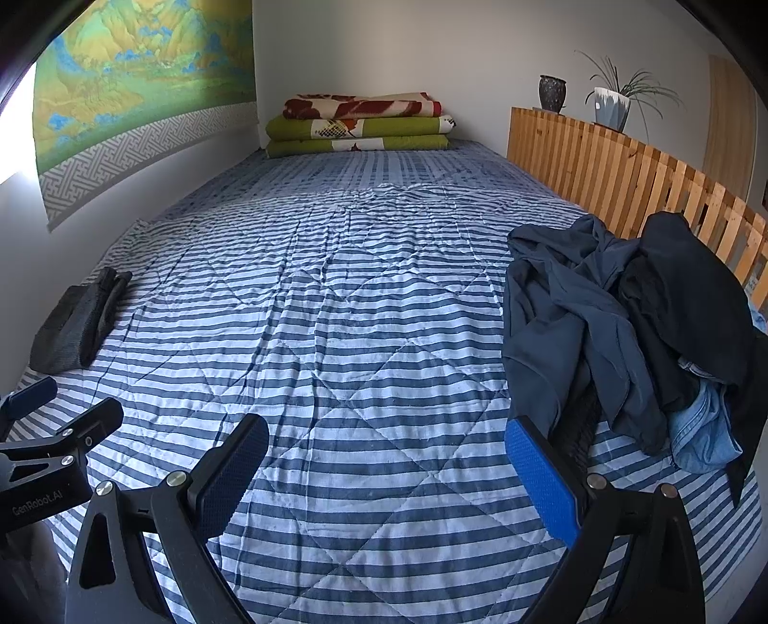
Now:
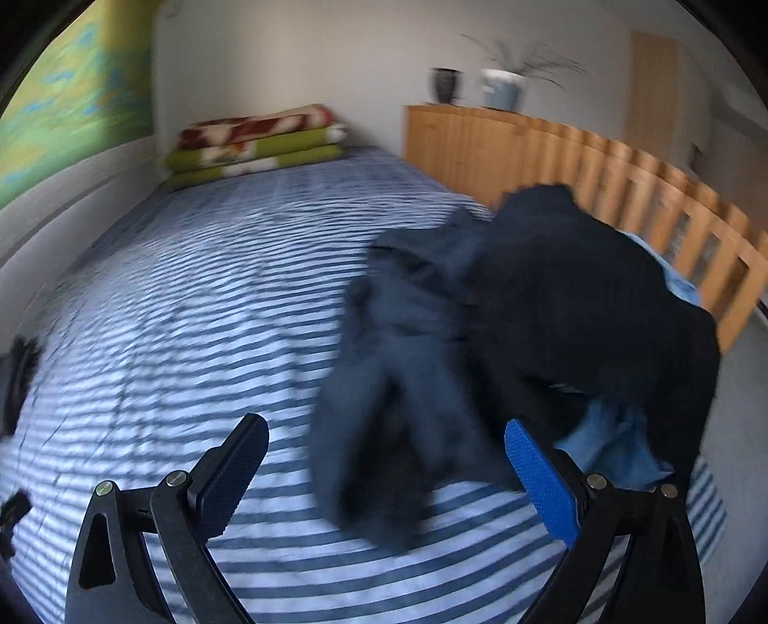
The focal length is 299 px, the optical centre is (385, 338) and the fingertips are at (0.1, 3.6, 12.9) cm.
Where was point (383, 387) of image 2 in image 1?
[580, 347]
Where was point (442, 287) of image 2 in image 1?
[596, 280]
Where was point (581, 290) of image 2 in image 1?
[707, 300]
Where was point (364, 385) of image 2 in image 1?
[570, 345]
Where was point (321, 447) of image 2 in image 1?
[531, 395]
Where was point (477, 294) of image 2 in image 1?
[637, 290]
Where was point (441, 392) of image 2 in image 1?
[627, 356]
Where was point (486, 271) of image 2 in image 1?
[647, 273]
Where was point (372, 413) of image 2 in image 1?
[572, 367]
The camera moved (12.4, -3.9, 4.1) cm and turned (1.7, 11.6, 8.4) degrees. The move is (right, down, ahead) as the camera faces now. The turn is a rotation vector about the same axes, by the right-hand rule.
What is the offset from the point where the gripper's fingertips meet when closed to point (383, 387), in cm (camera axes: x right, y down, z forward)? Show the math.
In image 1: (580, 347)
Lens distortion: too large to triangulate
Estimated depth ~ 21.4 cm
Right of the camera = (x - centre x) * depth / focal length = (383 - 385) * 21.4 / 299 = -0.1 cm
Down from the camera = (y - centre y) * depth / focal length = (387 - 338) * 21.4 / 299 = 3.5 cm
From the fingertips = (right, down, depth) - fingertips = (-0.1, 3.5, 21.4) - (0.1, 3.6, 12.9) = (-0.2, -0.1, 8.5) cm
Between the fingers? no
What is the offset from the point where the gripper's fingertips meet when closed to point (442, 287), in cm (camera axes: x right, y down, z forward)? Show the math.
In image 1: (596, 280)
Lens distortion: too large to triangulate
Estimated depth ~ 30.7 cm
Right of the camera ~ 6.0 cm
Down from the camera ~ -5.3 cm
From the fingertips = (right, down, depth) - fingertips = (6.0, -5.3, 30.7) - (0.1, 3.6, 12.9) = (5.9, -8.9, 17.8) cm
Between the fingers? no
